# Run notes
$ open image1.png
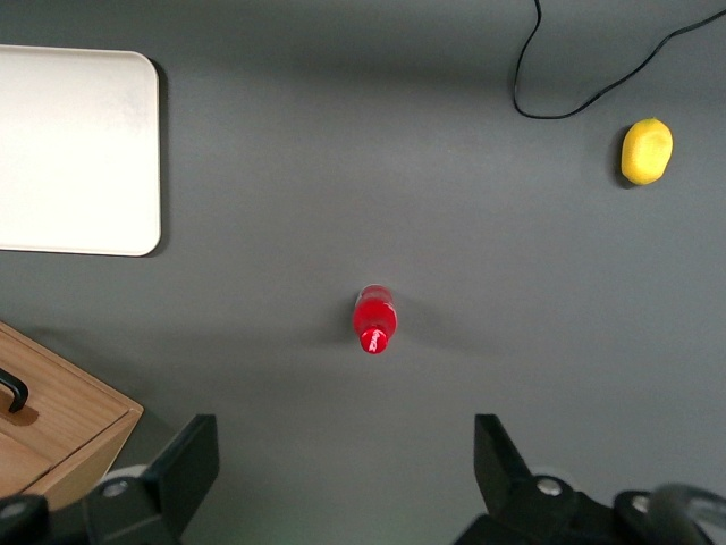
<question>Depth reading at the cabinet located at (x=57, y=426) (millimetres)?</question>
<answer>About 518 mm</answer>
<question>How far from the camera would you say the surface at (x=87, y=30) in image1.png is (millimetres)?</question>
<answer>About 568 mm</answer>
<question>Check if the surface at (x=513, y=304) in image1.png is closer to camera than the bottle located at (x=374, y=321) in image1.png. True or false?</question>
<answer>False</answer>
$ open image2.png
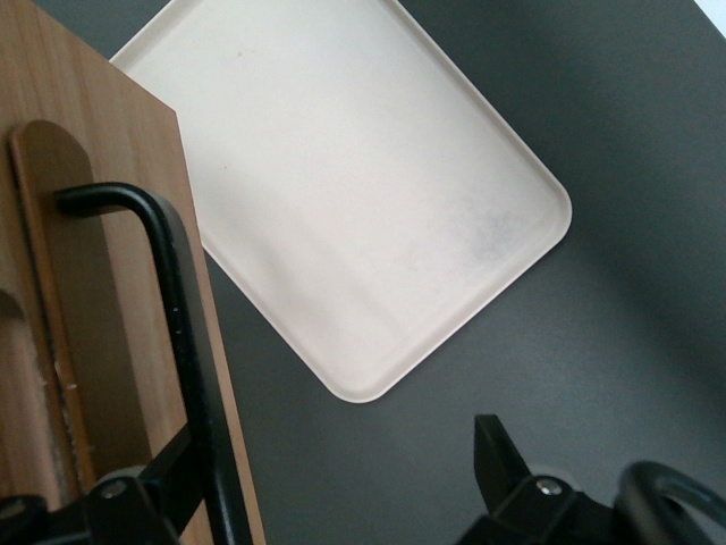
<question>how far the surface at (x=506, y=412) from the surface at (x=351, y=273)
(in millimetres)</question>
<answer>About 188 mm</answer>
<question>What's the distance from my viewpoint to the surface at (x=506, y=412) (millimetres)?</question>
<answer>About 391 mm</answer>
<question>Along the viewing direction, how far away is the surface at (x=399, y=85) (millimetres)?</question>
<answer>About 381 mm</answer>
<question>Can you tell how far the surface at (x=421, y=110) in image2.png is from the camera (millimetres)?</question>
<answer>About 382 mm</answer>
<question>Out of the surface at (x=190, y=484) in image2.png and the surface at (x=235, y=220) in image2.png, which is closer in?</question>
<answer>The surface at (x=190, y=484) in image2.png</answer>
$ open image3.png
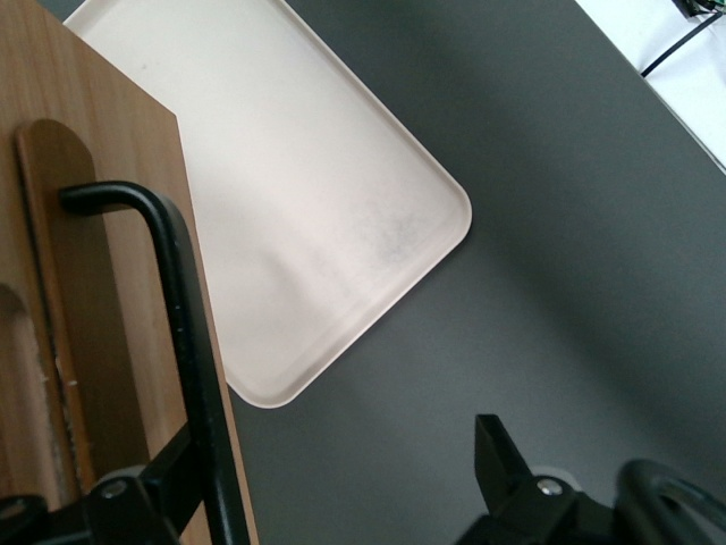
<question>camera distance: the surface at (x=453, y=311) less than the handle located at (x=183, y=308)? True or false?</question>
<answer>False</answer>
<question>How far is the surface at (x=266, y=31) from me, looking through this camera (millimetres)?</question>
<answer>About 387 mm</answer>
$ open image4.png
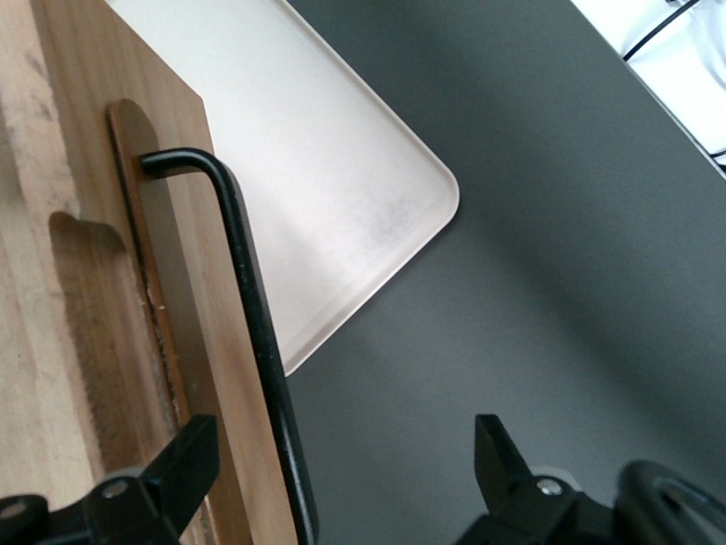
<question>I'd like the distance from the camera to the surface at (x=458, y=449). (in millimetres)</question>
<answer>About 423 mm</answer>
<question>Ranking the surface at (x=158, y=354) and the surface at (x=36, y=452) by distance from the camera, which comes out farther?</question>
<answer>The surface at (x=36, y=452)</answer>
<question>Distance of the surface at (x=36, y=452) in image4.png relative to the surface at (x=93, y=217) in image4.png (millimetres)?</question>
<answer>About 165 mm</answer>
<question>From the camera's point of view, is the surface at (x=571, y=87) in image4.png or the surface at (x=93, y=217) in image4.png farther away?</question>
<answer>The surface at (x=571, y=87) in image4.png</answer>
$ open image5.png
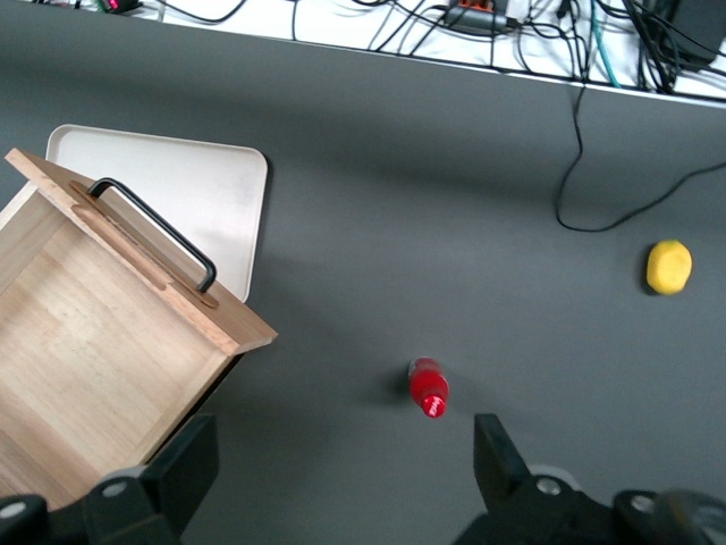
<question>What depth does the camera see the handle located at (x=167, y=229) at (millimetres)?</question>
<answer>About 455 mm</answer>
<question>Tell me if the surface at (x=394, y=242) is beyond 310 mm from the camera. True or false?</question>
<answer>True</answer>
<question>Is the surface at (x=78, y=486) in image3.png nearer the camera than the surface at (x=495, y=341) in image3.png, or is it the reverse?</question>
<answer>The surface at (x=78, y=486) in image3.png</answer>
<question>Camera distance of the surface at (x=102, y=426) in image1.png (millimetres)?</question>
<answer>About 563 mm</answer>
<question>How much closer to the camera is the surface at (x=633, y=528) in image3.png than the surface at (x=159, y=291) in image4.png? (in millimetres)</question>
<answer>64 mm</answer>
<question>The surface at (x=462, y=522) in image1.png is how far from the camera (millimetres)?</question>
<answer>About 667 mm</answer>
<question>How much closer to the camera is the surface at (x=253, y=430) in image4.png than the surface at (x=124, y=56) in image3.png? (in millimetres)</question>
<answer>183 mm</answer>
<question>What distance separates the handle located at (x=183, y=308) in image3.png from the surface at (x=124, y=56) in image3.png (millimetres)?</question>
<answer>About 375 mm</answer>
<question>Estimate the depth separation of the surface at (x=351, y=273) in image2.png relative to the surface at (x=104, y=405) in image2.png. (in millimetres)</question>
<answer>About 258 mm</answer>
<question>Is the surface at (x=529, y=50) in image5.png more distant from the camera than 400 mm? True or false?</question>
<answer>True</answer>
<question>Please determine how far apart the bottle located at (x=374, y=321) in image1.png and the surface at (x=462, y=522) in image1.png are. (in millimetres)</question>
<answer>About 419 mm</answer>
